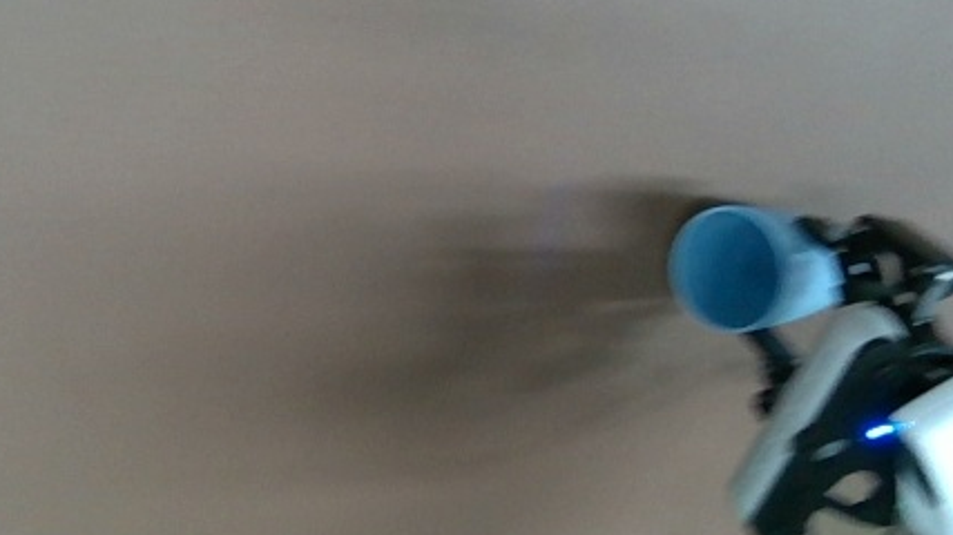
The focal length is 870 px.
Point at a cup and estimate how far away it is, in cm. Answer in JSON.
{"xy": [746, 268], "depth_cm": 49.8}
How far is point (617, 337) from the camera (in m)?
0.594
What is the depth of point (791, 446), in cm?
39.2
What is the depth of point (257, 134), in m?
0.473
